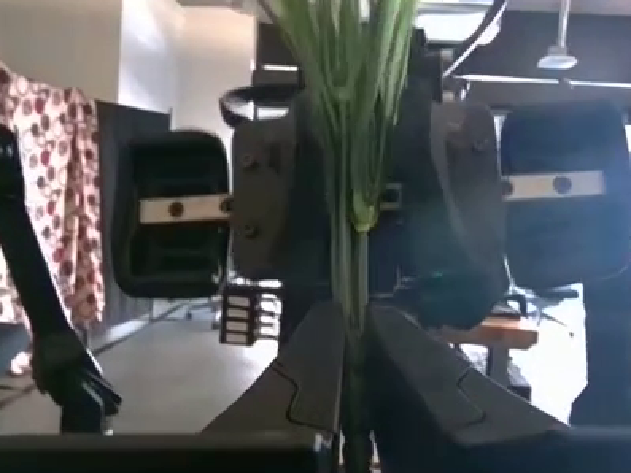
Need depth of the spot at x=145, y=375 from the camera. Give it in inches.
Depth: 122.7 in.

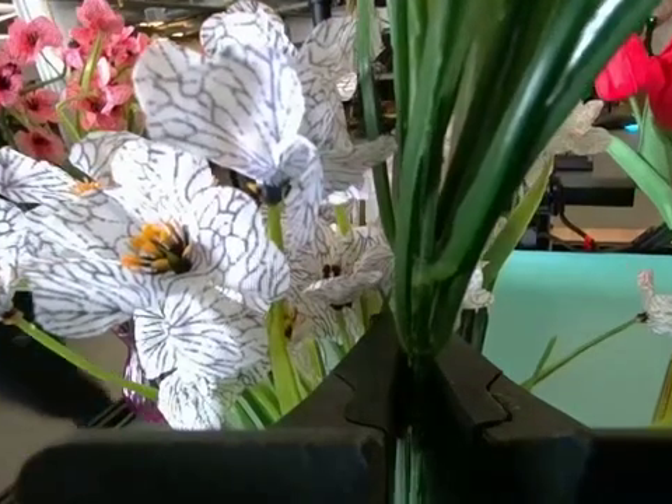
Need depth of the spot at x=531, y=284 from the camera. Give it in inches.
Depth: 24.1 in.

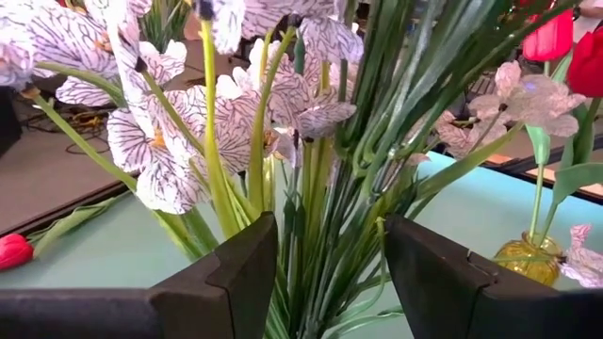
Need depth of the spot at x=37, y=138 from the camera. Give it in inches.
Depth: 83.7 in.

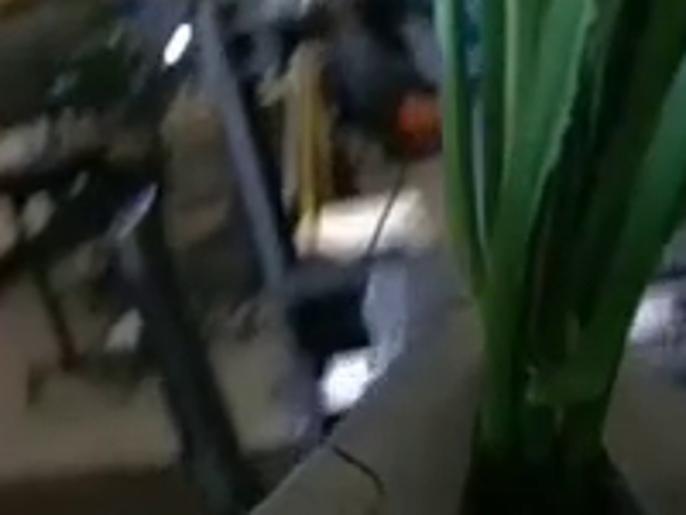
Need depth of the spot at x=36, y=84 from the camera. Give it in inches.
Depth: 162.3 in.

